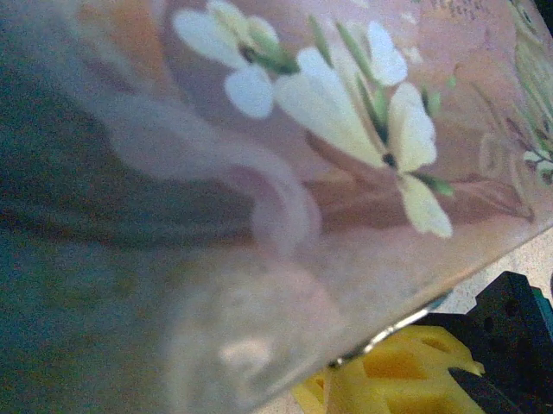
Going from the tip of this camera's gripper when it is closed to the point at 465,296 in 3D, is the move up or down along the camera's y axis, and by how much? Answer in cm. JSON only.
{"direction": "down", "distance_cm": 4.3}

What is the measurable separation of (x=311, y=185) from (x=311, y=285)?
19 millimetres

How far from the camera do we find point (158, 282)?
0.05 m

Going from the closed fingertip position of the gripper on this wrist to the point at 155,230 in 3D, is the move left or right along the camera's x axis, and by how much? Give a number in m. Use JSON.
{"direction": "left", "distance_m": 0.019}

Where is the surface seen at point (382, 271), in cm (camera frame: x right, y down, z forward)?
(2.2, 1.4, 7.0)

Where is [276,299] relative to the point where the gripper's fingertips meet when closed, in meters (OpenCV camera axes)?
(-0.001, -0.018, -0.036)

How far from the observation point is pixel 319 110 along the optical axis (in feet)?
0.23

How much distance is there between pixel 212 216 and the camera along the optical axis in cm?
5.4

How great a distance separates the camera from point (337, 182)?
0.07 metres

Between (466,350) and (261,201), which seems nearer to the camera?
(261,201)

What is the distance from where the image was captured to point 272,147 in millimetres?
62

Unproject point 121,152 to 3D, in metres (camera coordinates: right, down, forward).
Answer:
(-0.023, -0.008, 0.050)

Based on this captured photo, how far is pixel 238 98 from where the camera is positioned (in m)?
0.06

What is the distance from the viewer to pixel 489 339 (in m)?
0.13

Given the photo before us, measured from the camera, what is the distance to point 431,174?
0.282 ft

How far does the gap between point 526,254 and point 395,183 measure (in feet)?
1.31

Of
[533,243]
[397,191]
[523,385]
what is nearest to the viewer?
[397,191]

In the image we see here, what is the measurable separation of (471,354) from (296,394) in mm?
67

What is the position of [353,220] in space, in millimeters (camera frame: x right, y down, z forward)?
(16, 3, 69)

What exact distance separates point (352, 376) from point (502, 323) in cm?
10.5

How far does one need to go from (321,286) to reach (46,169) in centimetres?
4.8

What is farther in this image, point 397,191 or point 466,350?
point 466,350

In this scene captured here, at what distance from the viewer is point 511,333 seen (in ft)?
0.41

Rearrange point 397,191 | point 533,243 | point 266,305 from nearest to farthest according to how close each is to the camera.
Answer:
point 266,305 → point 397,191 → point 533,243

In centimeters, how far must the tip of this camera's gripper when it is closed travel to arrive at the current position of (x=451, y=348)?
6.8
